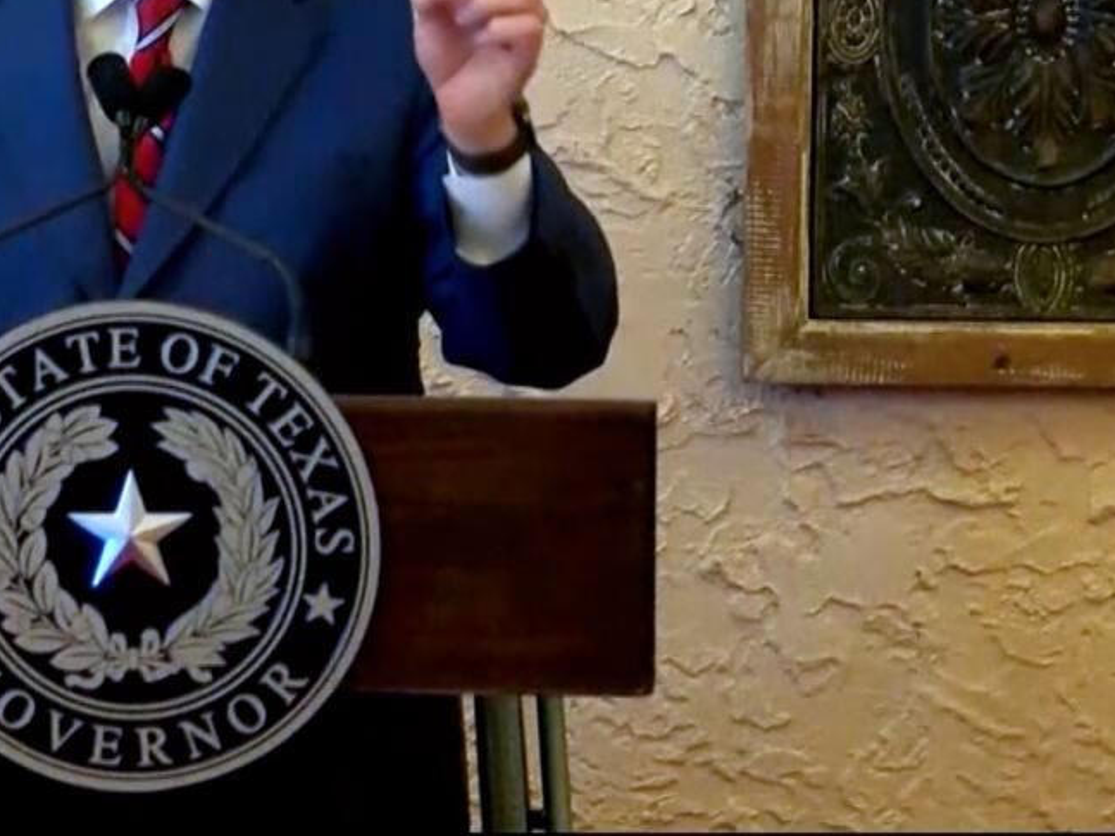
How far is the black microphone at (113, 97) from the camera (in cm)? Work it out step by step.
Opposite edges: (102, 52), (126, 142)
Real size across the view ≈ 5.8 cm
Size in the image = √((126 - 102)² + (142 - 52)²) = 93 px
Focal length ≈ 5450 px
Depth = focal length · real size / size in the image = 5450 · 5.8 / 93 = 339.9 cm
